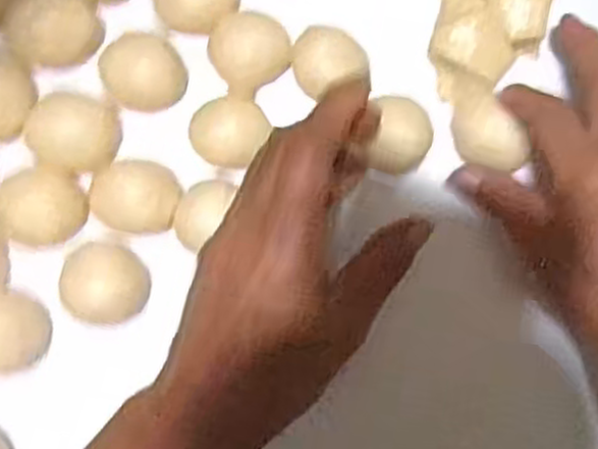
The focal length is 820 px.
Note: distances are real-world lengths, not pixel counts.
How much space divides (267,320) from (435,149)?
18.5cm

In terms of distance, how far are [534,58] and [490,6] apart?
0.143 feet

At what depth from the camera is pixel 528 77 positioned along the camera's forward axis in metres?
0.46

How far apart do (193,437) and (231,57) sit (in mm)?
204

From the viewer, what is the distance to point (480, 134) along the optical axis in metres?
0.46

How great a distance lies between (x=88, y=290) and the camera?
0.46 metres

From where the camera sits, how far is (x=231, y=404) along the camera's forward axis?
0.34m

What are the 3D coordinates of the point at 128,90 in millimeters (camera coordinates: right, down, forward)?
(-89, -72, 452)

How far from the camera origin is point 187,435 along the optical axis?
339mm

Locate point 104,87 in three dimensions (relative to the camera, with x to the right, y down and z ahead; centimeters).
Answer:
(-10.3, -7.5, 45.9)

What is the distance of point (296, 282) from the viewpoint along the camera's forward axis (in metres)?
0.34

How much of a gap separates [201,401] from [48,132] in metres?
0.19

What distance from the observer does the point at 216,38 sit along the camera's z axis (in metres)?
0.44

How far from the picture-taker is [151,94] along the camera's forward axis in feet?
1.49

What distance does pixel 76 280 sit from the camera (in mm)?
459

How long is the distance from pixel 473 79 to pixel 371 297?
0.532ft

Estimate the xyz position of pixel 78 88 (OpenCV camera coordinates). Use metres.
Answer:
(-0.117, -0.074, 0.462)

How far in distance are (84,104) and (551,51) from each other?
0.27 meters
